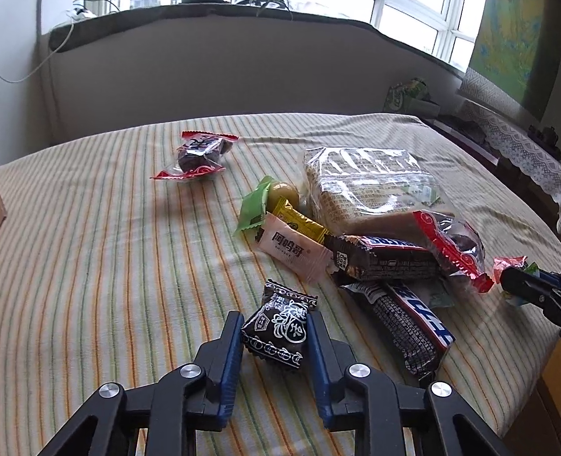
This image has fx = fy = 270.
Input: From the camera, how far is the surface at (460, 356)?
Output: 0.119 m
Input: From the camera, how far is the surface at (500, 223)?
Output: 0.240 m
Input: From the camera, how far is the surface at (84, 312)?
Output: 0.109 m
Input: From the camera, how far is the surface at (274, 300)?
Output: 0.117 m
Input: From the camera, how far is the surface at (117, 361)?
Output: 0.096 m
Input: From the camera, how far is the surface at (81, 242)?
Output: 0.144 m
